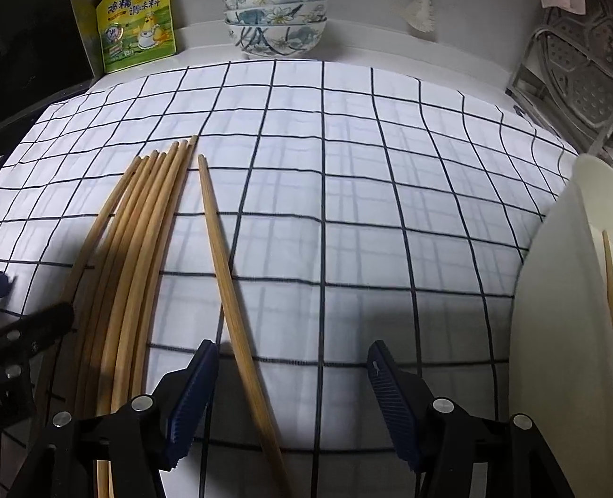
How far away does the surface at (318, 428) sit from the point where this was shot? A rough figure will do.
103mm
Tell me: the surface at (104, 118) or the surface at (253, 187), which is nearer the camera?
the surface at (253, 187)
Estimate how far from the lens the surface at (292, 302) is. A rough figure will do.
133mm
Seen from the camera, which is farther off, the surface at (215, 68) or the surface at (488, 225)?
the surface at (215, 68)
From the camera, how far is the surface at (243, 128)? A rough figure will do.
206mm
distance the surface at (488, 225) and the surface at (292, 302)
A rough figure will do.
145mm
